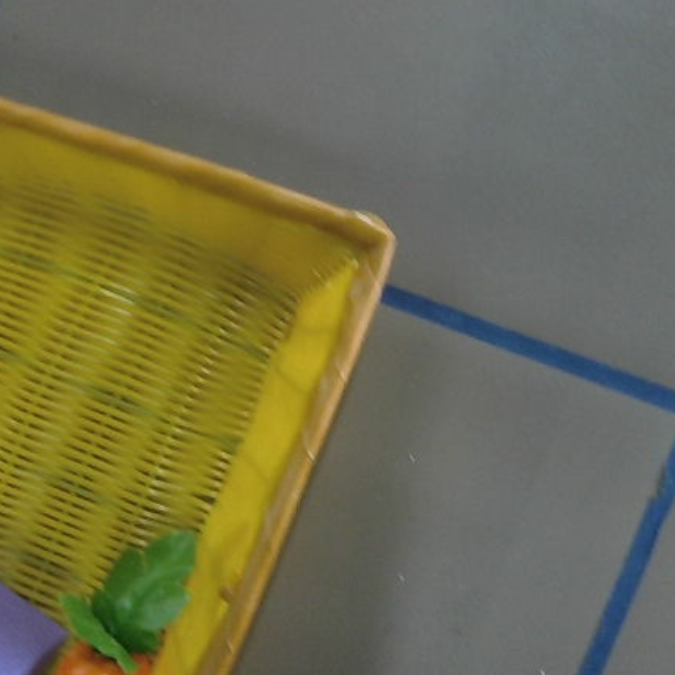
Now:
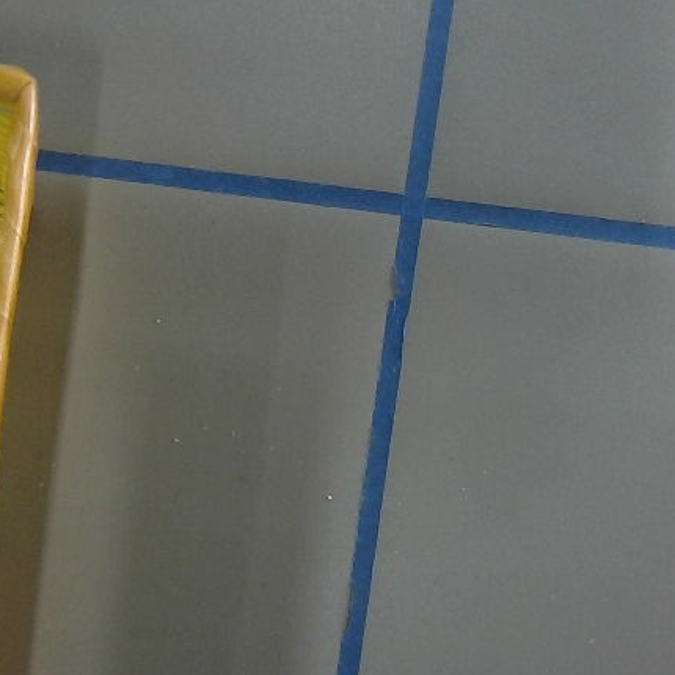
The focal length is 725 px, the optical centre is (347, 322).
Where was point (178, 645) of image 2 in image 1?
out of view
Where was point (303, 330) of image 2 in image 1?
[556, 505]
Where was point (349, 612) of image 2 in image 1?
out of view
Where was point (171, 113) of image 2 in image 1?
[473, 259]
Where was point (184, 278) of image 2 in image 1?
[447, 424]
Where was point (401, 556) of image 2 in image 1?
out of view
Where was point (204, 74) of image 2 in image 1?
[516, 228]
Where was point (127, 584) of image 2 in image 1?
out of view
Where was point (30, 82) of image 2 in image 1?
[389, 237]
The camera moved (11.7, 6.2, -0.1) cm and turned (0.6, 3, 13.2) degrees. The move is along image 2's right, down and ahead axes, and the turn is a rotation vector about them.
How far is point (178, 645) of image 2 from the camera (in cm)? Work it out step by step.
Match in image 1: out of view, so can't triangulate
Estimated depth ≈ 34.7 cm
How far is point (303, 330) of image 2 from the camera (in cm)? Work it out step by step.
Match in image 1: (556, 505)
Lens distortion: small
Without the rotation = (556, 505) rotated by (-0.6, -3, -13.2) degrees = (553, 463)
Disparity in x = 553 - 303 = 250 px
Pixels from centre = 553 - 347 = 206 px
Depth = (focal length * move right - pixels from centre * move ahead) / disparity = (725 * 11.7 - 206 * (-0.1)) / 250 = (8482.5 - (-20.6)) / 250 = 8503.1 / 250 = 34.0 cm
